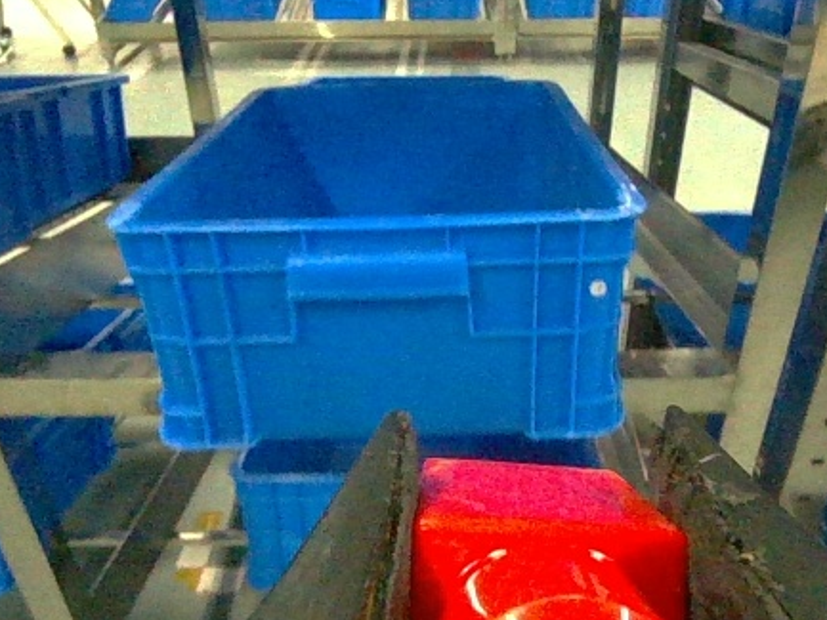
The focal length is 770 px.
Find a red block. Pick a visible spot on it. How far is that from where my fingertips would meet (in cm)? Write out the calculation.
Where the fingertips would meet: pixel (531, 447), depth ~ 10.1 cm
Red block: pixel (543, 592), depth ~ 7.4 cm
Ahead = object depth - fingertip depth = 7.4 - 10.1 = -2.7 cm
Right of the fingertips ~ -0.1 cm
Down from the fingertips ~ 0.8 cm
Distance = sqrt(ahead**2 + right**2 + down**2) = sqrt((-2.7)**2 + (-0.1)**2 + 0.8**2) = 2.8 cm
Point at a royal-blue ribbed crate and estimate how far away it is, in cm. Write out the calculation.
Position in the image: (384, 258)
Opposite edges: (128, 267), (630, 253)
Span in the image = sqrt((630 - 128)**2 + (267 - 253)**2) = 502 px
Actual span ~ 30.3 cm
Depth = focal length * actual span / span in the image = 770 * 30.3 / 502 = 46.5 cm
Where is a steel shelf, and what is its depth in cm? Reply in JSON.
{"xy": [803, 182], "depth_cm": 53.2}
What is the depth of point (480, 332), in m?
0.480
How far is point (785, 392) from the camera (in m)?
0.708
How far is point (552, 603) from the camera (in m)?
0.072
